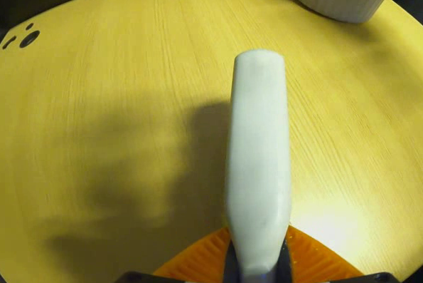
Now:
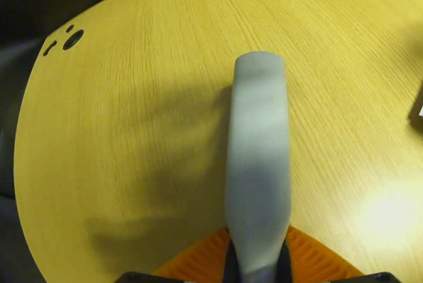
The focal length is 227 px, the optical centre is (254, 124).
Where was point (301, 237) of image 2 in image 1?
on the gripper
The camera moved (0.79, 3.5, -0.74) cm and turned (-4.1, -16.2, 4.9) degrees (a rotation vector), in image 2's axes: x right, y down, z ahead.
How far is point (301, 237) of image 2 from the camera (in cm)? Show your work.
Match in image 1: it moves with the camera, so can't triangulate
Depth by eye ≈ 11.9 cm
